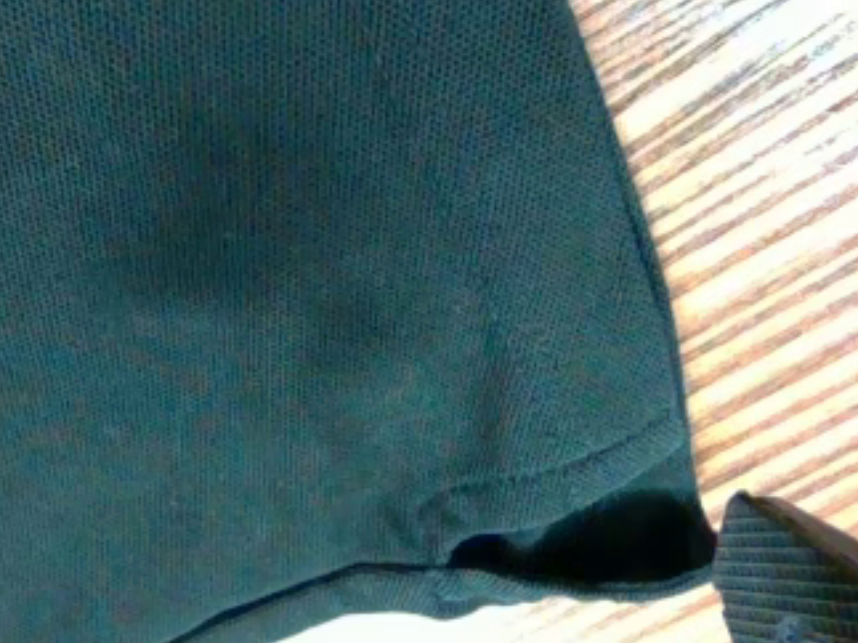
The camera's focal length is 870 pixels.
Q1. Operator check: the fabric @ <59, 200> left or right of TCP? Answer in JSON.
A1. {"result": "left"}

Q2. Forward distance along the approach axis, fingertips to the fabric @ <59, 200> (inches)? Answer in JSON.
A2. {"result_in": 1.2}

